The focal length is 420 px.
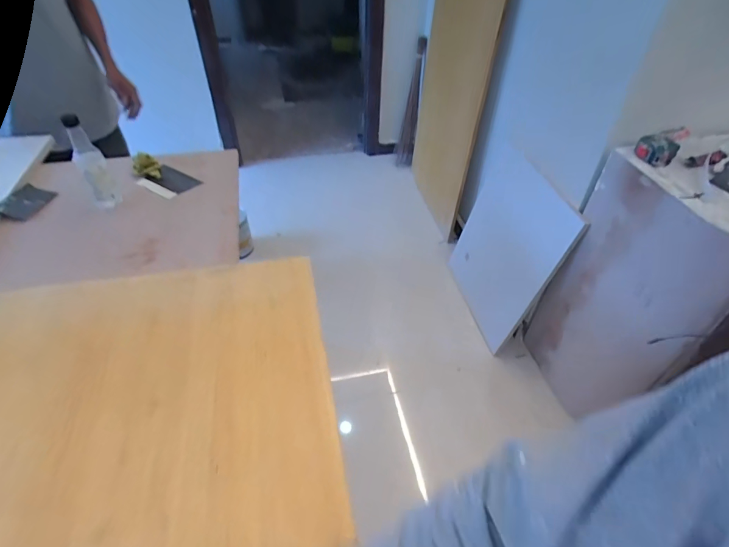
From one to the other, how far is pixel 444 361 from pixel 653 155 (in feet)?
3.435

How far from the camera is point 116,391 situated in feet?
2.116

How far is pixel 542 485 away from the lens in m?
0.298

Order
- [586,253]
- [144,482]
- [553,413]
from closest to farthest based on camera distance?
[144,482] < [586,253] < [553,413]

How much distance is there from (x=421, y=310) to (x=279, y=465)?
1.616 meters

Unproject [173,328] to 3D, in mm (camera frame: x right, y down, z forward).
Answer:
(-326, 94, 717)

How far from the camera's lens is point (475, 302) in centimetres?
177.0

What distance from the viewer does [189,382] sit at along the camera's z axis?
2.168 ft

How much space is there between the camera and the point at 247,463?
0.578 metres

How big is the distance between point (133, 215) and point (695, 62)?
4.330 ft

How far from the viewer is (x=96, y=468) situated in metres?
0.565

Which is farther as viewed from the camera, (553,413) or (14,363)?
(553,413)

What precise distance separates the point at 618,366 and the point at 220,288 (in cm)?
106.9

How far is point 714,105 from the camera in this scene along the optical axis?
1.102 m

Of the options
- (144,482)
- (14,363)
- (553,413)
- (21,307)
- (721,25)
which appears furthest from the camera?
(553,413)

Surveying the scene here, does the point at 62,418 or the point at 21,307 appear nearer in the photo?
the point at 62,418

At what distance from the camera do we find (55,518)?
51.8 cm

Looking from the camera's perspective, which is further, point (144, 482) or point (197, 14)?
point (197, 14)

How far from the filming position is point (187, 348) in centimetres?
69.5

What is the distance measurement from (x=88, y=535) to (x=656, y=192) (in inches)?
47.60

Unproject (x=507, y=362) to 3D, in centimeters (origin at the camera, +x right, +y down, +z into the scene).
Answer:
(57.2, 35.8, 168.4)

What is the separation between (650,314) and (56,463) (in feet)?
4.085

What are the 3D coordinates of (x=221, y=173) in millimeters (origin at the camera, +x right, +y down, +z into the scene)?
(-372, -260, 1099)
